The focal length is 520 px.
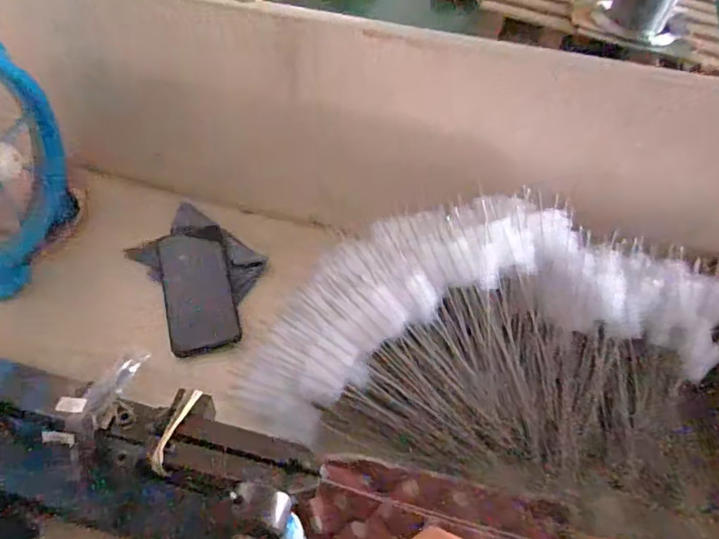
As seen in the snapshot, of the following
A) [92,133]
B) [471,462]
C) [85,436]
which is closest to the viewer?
[85,436]

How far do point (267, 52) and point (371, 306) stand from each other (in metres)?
0.301

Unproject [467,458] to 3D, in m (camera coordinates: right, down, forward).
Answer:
(0.099, 0.175, 0.491)

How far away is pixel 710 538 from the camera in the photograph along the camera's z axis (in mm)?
467

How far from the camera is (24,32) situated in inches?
23.92

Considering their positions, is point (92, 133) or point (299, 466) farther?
point (92, 133)

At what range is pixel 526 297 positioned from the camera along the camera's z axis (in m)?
0.496

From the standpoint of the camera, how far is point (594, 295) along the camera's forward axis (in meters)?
0.505

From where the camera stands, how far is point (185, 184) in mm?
727

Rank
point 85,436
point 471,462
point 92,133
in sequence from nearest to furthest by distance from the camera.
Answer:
point 85,436 → point 471,462 → point 92,133

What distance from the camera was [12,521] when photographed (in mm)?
390

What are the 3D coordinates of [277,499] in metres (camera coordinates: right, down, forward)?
(-0.052, 0.145, 0.328)

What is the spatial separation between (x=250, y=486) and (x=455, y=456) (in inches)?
9.07

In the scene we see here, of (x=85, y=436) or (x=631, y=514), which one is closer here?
(x=85, y=436)

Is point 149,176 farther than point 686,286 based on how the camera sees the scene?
Yes

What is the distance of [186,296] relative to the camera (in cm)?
59.0

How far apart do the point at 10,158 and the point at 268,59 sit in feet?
0.949

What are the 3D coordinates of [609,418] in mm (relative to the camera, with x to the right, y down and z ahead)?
(238, 142, 520)

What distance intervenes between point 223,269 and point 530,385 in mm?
355

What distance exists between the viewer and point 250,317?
0.582 metres

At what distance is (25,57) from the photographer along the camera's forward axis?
2.079 feet

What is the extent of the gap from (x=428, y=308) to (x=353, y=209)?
0.252 metres

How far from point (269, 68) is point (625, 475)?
1.790 ft
